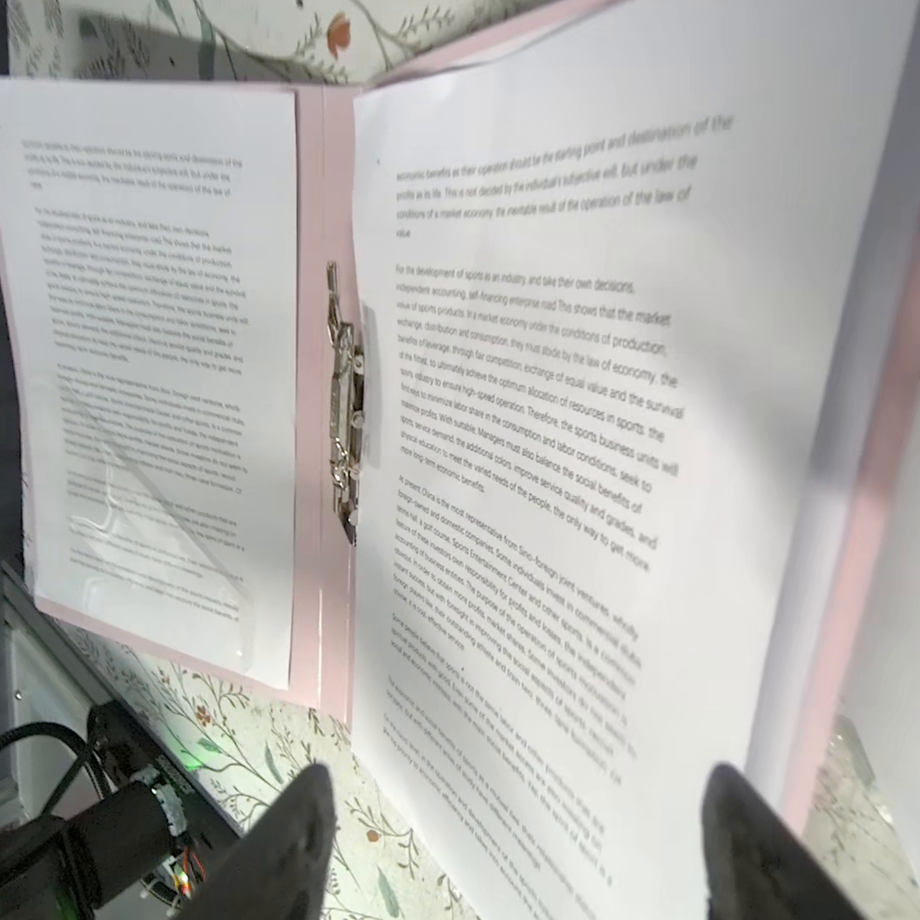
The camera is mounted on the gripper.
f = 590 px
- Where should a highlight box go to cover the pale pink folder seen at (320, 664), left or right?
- Left
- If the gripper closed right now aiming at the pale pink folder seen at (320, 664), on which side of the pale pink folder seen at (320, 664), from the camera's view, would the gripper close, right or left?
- Right
